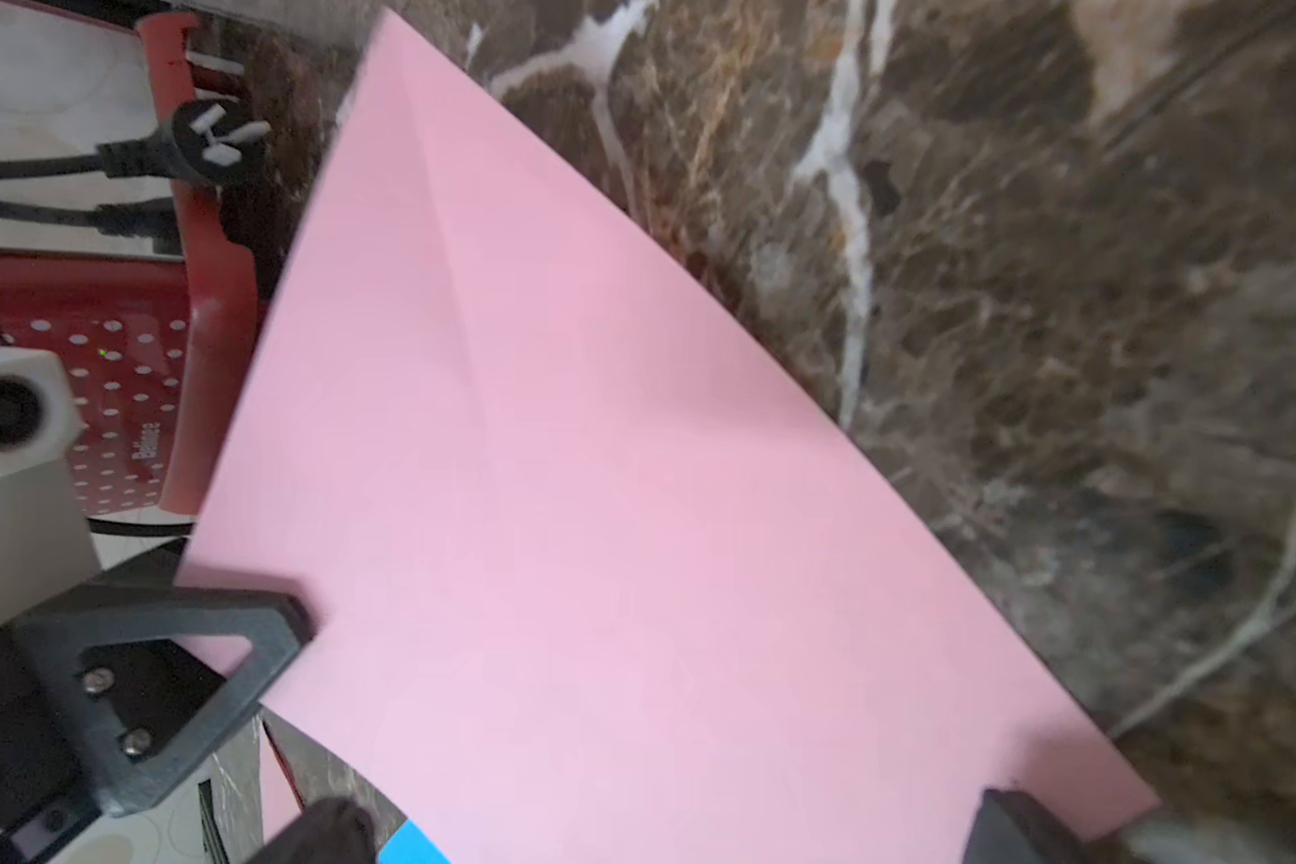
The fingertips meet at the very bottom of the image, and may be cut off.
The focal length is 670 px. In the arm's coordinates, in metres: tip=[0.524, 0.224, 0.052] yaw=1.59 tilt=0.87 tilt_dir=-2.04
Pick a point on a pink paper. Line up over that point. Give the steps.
Pink paper: pixel (664, 668)
Where the gripper would land: (801, 749)
Gap right in the picture ≈ -0.031 m
Gap up in the picture ≈ 0.006 m
Picture right, in the arm's axes = (cos(yaw), sin(yaw)) = (cos(1.59), sin(1.59)) = (-0.019, 1.000)
Picture up, in the arm's axes = (-sin(yaw), cos(yaw)) = (-1.000, -0.019)
Move = gap right × picture right + gap up × picture up = -0.031 × (-0.019, 1.000) + 0.006 × (-1.000, -0.019) = (-0.005, -0.031) m
New position = tip + move = (0.524, 0.224) + (-0.005, -0.031) = (0.519, 0.193) m
Distance to move = √((-0.005)² + (-0.031)²) = 0.031 m
Lined up before the move (within 0.02 m)? 0.031 ≥ 0.02, so no
